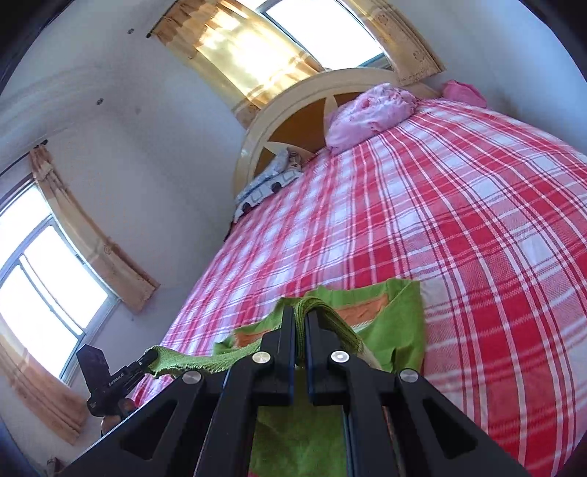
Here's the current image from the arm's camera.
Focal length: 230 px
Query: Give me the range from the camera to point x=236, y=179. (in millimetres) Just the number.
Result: 1745
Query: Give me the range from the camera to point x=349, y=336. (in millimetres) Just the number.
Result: 124
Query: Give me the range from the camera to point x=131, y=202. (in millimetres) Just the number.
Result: 1512
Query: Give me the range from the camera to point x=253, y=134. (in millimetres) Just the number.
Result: 1465
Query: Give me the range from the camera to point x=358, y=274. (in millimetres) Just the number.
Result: 357
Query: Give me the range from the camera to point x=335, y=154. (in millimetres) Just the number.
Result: 1093
